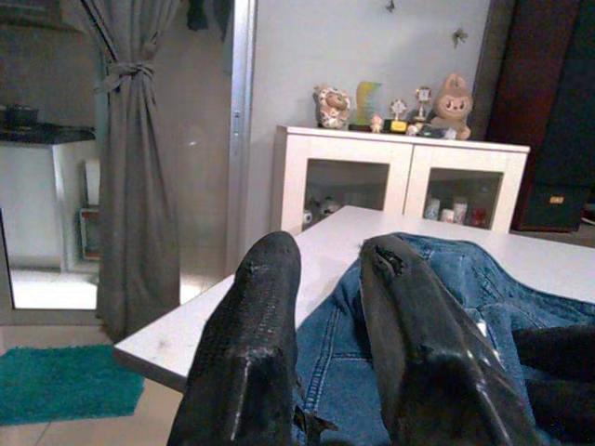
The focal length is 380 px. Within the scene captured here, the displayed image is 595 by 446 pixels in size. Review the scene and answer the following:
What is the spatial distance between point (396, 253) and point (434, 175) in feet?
3.740

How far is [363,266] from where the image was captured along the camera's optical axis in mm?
93

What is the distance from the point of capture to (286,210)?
1.079 meters

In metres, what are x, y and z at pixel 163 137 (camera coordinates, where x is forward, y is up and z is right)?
(1.248, 0.283, -0.444)

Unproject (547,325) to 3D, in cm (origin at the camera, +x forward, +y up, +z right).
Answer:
(37.7, -10.4, 25.1)

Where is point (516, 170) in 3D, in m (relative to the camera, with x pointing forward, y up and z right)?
(1.132, 0.158, 0.660)

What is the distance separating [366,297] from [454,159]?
1118mm

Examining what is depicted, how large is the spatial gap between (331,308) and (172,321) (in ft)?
0.500

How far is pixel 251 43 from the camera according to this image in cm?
132.6

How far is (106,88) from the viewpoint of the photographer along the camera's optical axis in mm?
1178

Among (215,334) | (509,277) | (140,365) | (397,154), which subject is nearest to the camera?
(215,334)

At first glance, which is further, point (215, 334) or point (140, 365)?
point (140, 365)

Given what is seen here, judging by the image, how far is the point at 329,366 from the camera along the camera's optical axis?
0.296 metres

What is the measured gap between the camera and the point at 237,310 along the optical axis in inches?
2.63

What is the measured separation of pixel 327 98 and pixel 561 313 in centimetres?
109.5

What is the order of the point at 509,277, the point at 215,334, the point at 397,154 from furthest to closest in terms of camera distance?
the point at 397,154, the point at 509,277, the point at 215,334

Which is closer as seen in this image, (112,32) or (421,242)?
(421,242)

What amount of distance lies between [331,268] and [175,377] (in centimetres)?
27.7

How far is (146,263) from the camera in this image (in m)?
1.333

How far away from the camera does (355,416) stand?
9.76 inches

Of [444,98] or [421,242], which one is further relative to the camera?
[444,98]

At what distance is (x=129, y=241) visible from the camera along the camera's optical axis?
4.274 ft

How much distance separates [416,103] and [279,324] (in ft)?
4.854
